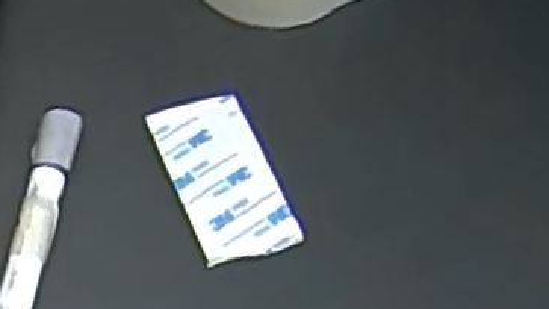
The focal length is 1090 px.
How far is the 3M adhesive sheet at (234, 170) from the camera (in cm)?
53.7
